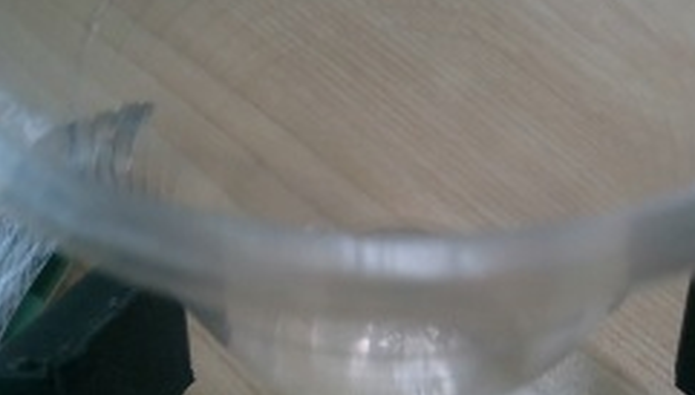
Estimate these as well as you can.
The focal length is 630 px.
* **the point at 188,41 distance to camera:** 171mm
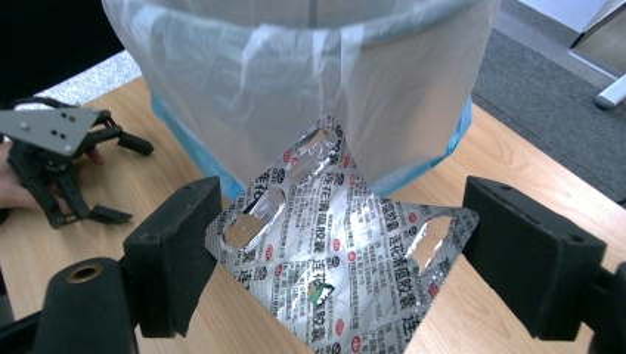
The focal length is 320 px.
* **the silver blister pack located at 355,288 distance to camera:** 82mm
